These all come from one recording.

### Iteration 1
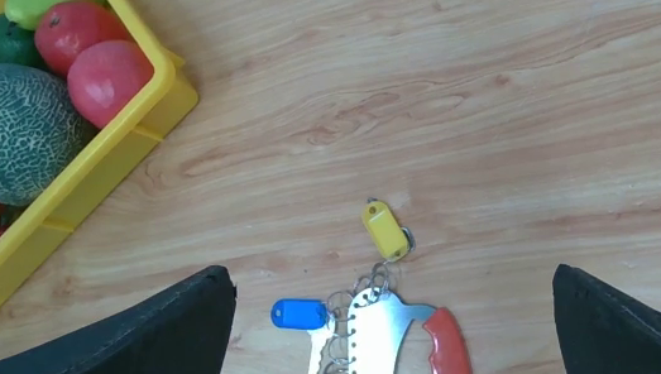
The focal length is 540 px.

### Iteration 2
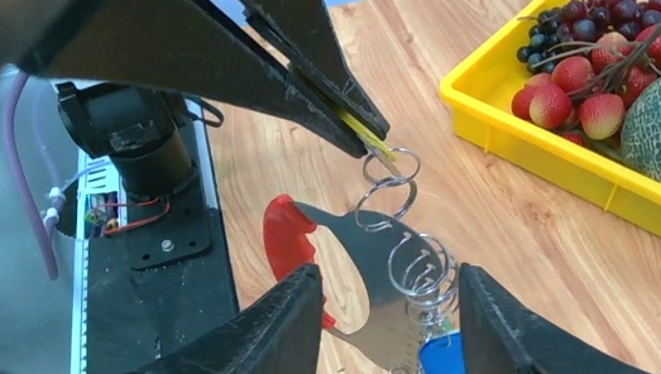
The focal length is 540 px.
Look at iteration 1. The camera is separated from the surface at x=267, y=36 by 495 millimeters.
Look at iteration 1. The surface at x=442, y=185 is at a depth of 394 millimeters.
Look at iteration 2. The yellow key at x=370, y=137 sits 165 millimeters from the camera.
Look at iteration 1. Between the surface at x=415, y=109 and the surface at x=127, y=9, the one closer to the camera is the surface at x=415, y=109.
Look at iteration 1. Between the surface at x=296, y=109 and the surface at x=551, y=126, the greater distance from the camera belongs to the surface at x=296, y=109.
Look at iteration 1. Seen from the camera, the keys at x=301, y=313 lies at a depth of 418 millimeters.
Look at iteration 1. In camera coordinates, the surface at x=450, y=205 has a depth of 389 millimeters.
